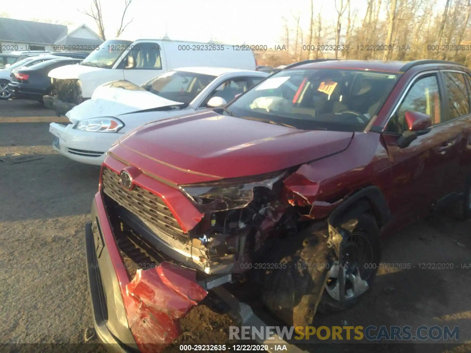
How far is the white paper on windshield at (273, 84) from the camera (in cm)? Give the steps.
Endpoints: (256, 90), (290, 76)
Actual span ≈ 41.2 cm
Apparent span = sqrt((290 - 256)^2 + (90 - 76)^2) = 37 px
Focal length ≈ 370 px
Distance = focal length * actual span / apparent span = 370 * 41.2 / 37 = 412.0 cm
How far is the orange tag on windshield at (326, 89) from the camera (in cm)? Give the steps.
Endpoints: (332, 81), (325, 94)
Actual span ≈ 14.3 cm
Apparent span = sqrt((332 - 325)^2 + (94 - 81)^2) = 15 px
Distance = focal length * actual span / apparent span = 370 * 14.3 / 15 = 352.7 cm
